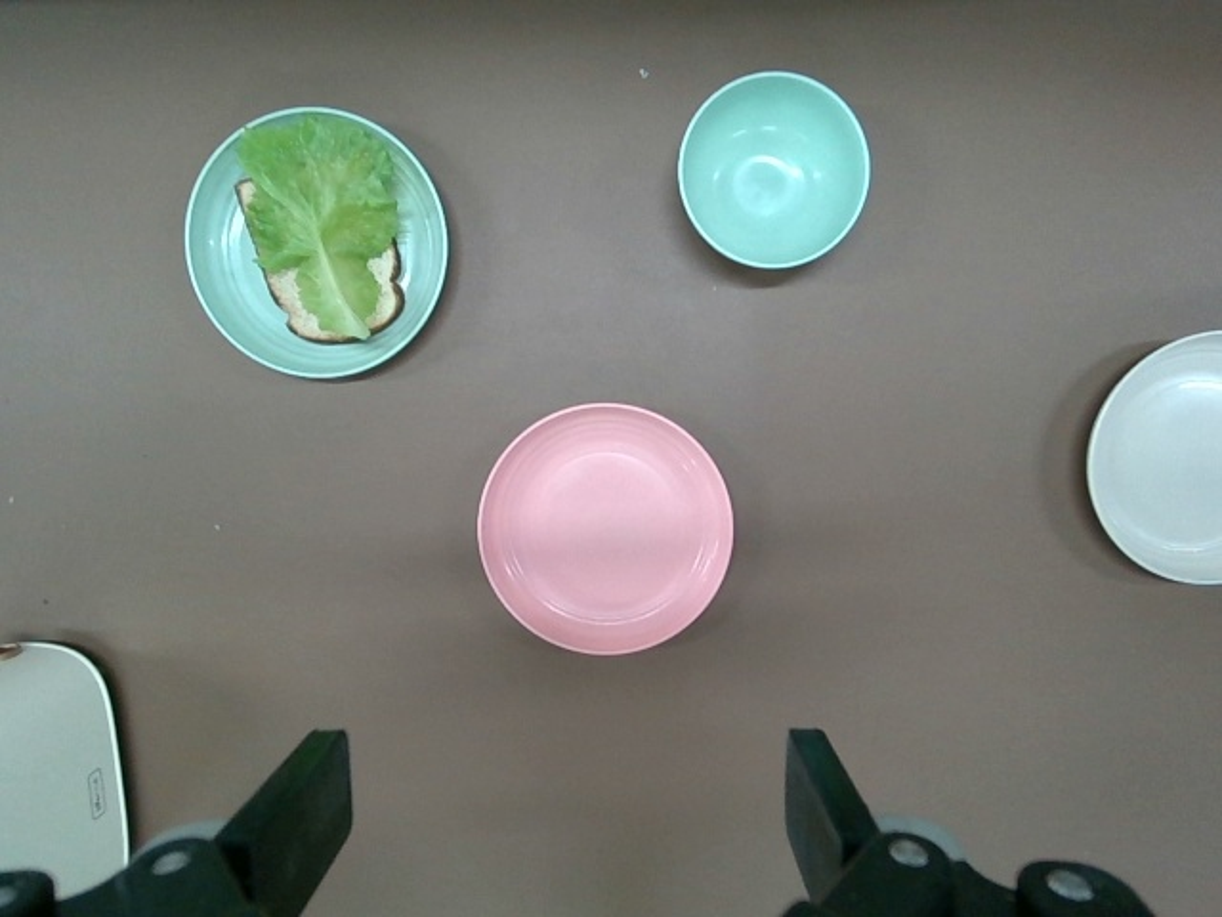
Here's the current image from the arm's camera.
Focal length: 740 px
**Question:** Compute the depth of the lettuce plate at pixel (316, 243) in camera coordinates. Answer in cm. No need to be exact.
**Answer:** 55 cm.

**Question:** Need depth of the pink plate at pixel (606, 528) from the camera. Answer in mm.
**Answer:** 596 mm.

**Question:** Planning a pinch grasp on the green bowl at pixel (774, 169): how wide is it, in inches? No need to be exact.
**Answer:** 5 in.

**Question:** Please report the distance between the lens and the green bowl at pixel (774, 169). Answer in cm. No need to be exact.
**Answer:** 56 cm.

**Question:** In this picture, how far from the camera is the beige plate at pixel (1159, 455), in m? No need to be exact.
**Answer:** 0.58 m.

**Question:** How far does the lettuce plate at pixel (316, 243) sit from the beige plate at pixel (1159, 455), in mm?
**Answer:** 672 mm.

